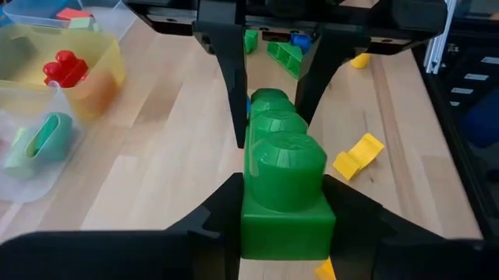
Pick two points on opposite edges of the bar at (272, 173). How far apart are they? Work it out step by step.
True span ≈ 3.0 cm
Opposite edges: (243, 173), (323, 175)
Span in pixels = √((323 - 243)² + (175 - 173)²) = 80 px
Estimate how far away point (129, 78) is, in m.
0.430
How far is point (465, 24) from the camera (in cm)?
52.1
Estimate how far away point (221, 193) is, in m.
0.085
